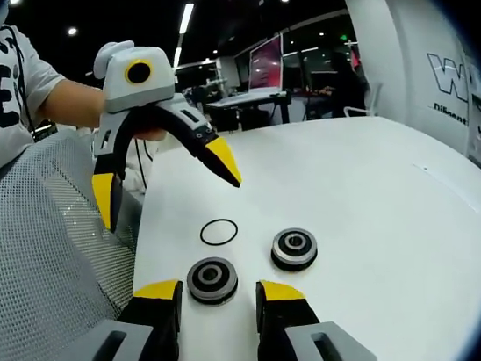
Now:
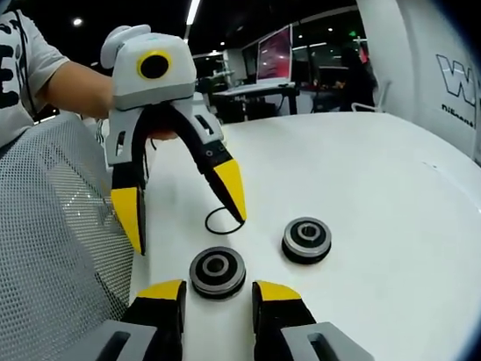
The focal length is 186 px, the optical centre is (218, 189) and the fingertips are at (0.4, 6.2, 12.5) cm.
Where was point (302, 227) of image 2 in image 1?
[289, 237]
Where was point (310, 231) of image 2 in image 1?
[296, 241]
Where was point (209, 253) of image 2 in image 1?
[204, 263]
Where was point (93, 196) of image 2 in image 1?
[91, 209]
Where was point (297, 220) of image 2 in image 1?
[285, 230]
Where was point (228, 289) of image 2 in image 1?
[222, 295]
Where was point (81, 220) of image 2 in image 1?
[79, 230]
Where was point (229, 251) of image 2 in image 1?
[222, 261]
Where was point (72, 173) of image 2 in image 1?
[72, 189]
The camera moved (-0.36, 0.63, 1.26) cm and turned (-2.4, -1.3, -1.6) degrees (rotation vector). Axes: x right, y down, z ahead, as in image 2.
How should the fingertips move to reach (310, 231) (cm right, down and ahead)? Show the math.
Match in image 1: (296, 241)
Lens distortion: too large to triangulate
Depth ≈ 14.0 cm
Right of the camera ≈ 7.7 cm
Down from the camera ≈ 3.5 cm
Offset = (right, down, depth) − fingertips = (7.7, 3.5, 14.0) − (0.4, 6.2, 12.5) = (7.3, -2.7, 1.5) cm
Between the fingers? no
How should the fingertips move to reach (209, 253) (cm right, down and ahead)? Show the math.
Match in image 1: (204, 263)
Lens distortion: small
With the camera's turn undone = (204, 263) rotated by (2.4, 1.3, 1.6) degrees = (207, 254)
Shift in x = 207 − 209 = -2 px, too small to triangulate
Depth ≈ 14.1 cm
Right of the camera ≈ -0.8 cm
Down from the camera ≈ 5.1 cm
Offset = (right, down, depth) − fingertips = (-0.8, 5.1, 14.1) − (0.4, 6.2, 12.5) = (-1.2, -1.1, 1.6) cm
Between the fingers? no
